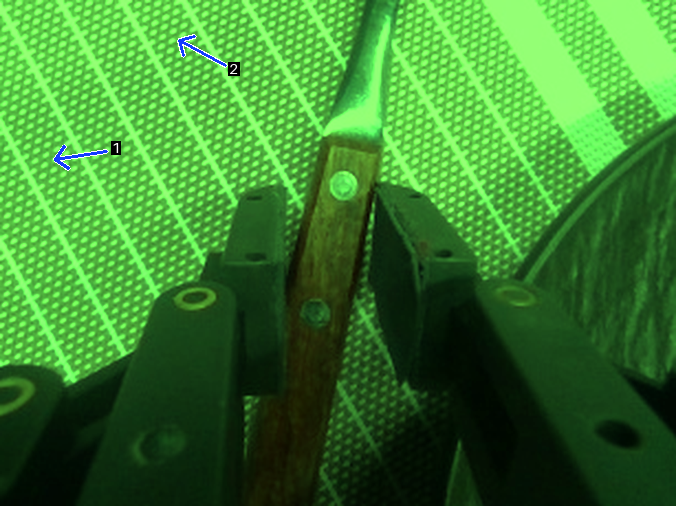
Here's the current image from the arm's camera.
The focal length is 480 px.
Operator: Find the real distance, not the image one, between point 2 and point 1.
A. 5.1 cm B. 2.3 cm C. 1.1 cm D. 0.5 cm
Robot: A
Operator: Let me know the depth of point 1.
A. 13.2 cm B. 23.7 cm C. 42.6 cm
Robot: A
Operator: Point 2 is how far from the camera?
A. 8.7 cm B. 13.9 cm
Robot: B
